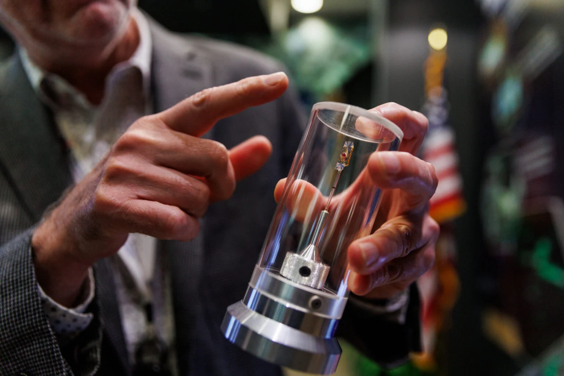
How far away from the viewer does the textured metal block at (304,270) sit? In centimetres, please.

30.0 centimetres

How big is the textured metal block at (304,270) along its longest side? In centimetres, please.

2.9 centimetres

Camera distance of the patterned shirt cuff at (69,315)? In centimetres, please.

38.5 centimetres

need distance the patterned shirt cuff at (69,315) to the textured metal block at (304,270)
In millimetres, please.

206 millimetres

